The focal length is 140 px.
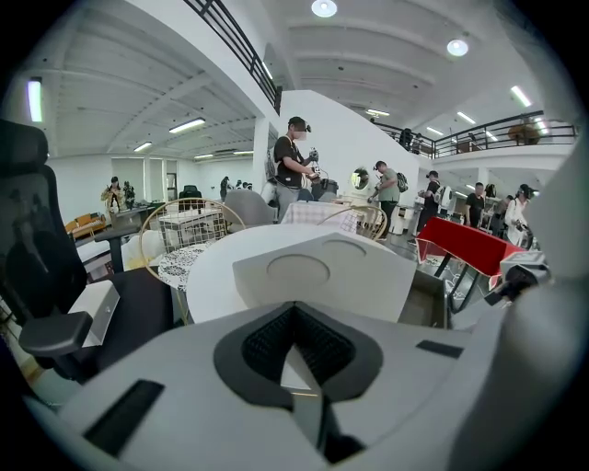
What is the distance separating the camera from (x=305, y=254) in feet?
0.698

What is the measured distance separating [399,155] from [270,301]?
4655mm

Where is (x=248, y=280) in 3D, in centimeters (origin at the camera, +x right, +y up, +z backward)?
(-5.1, -5.2, -15.0)

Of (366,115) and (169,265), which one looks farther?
(366,115)

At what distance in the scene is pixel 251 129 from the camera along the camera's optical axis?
354.8cm

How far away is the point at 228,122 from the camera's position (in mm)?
2959

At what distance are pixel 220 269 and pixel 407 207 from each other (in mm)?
3851

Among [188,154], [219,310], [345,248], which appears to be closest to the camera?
[219,310]

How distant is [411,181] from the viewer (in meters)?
3.090

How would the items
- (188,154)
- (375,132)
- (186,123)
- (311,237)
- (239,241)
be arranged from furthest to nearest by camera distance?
(188,154)
(375,132)
(186,123)
(311,237)
(239,241)

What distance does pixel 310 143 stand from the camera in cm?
327.9

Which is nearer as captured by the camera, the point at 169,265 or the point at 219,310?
the point at 219,310

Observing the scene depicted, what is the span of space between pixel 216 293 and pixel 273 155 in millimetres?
1560

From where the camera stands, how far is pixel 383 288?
0.466 ft

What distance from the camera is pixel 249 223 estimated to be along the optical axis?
108.3 cm

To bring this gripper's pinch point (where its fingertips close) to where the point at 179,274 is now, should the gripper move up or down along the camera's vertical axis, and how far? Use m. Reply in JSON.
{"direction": "down", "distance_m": 0.102}

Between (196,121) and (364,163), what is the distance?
13.550ft

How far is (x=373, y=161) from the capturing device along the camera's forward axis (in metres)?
3.146

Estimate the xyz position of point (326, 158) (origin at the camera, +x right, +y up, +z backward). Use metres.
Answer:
(0.840, 1.996, -3.322)

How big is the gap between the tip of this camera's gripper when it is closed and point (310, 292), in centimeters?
2.9

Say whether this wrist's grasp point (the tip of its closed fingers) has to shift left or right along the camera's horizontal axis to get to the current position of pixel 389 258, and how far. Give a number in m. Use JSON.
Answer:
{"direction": "right", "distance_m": 0.157}

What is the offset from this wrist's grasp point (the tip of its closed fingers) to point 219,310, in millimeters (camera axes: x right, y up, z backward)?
(-102, -42, -40)

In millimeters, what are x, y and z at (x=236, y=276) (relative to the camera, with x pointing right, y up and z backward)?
(-73, -54, -168)

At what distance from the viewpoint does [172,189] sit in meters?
4.696

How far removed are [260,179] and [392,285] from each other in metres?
3.088

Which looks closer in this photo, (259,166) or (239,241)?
(239,241)

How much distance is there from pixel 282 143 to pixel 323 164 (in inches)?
94.49
